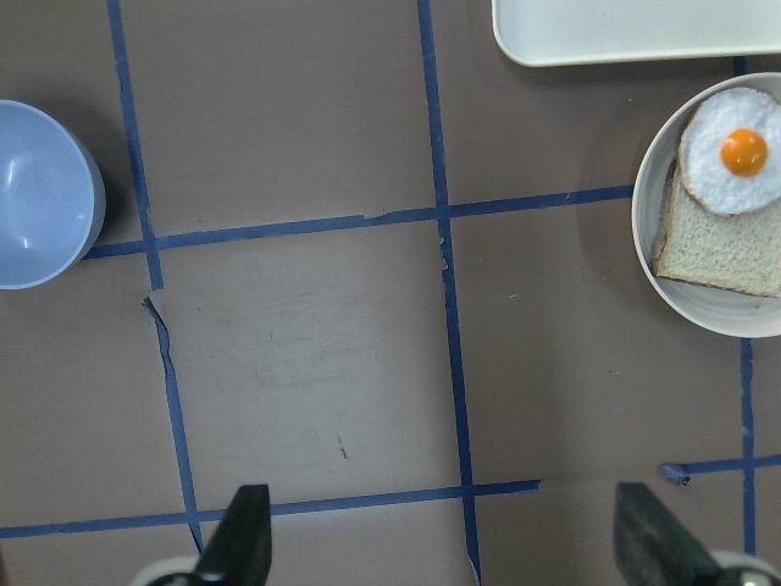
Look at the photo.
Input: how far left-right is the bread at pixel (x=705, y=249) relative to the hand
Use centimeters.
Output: right: 22.5cm
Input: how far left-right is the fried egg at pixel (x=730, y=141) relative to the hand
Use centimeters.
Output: right: 23.4cm
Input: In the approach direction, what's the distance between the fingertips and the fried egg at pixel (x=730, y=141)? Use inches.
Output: 10.9in
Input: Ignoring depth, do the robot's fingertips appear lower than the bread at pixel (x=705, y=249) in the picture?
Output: yes
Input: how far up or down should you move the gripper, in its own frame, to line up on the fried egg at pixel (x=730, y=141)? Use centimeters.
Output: up: 14.1cm
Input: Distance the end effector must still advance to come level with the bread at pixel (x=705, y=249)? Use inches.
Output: 11.2in
